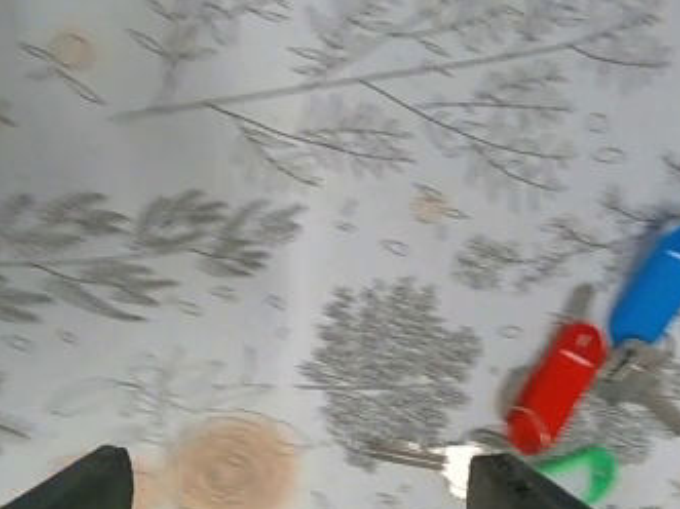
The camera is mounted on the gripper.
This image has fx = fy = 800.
Is the red-tagged key seen at (559, 382) located left or right of the gripper in the camera view?
A. left B. right
B
Relative position in the image: is the red-tagged key seen at (559, 382) right or left of the blue-tagged key seen at (668, 276)?
A. right B. left
B
If the blue-tagged key seen at (668, 276) were slid to the red-tagged key seen at (559, 382), which way would it move in the image, down or up?
A. down B. up
A
